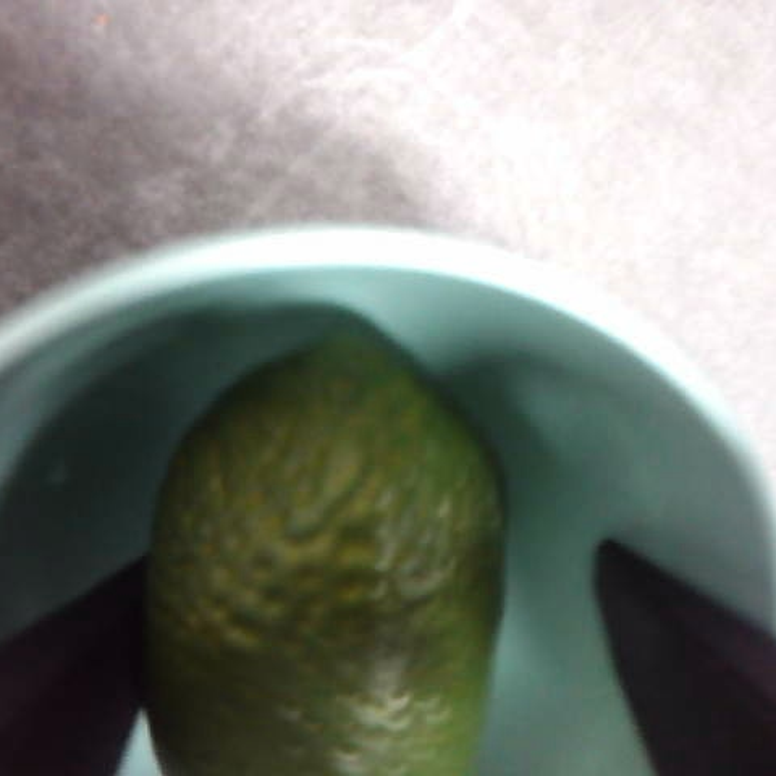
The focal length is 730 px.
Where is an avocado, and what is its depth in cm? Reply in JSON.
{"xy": [322, 589], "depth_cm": 8.5}
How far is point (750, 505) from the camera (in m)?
0.140
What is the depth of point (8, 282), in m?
0.124
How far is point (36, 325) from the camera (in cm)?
11.6
